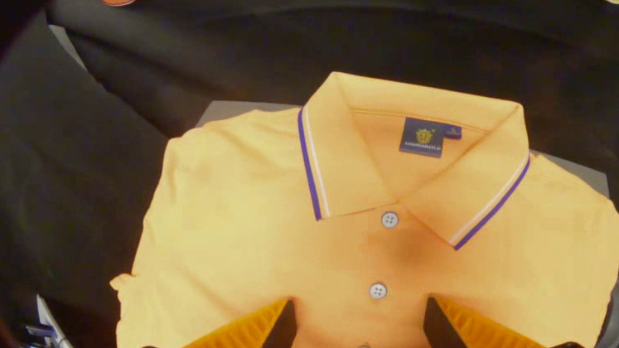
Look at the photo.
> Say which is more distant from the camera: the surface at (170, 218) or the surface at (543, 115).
The surface at (543, 115) is the more distant one.
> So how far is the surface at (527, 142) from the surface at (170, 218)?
Close to 10.3 inches.
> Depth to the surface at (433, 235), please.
I'd say 5.1 inches.
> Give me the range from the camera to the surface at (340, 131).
Looks like 6.7 inches.
